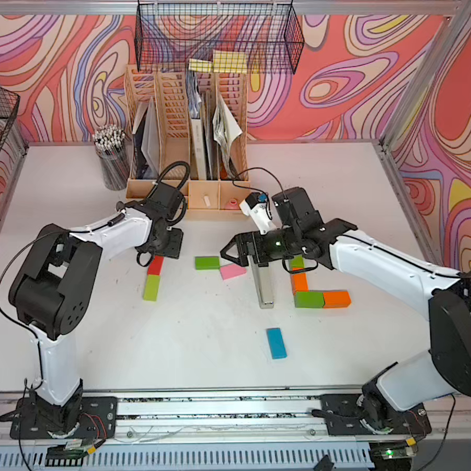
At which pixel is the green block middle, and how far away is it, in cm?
(207, 262), 94.8 cm
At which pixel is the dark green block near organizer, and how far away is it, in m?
(302, 300), 0.902 m
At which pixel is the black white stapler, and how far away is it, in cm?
(263, 274), 90.6 cm
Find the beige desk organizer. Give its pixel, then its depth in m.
(191, 129), 0.875 m
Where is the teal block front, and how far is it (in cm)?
(276, 344), 83.2 cm
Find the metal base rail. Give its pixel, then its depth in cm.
(251, 425), 74.4 cm
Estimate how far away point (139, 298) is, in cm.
90.8
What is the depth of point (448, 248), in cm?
97.9
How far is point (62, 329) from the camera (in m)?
0.495
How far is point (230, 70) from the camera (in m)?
0.860
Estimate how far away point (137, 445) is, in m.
0.723
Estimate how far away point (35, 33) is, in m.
0.977
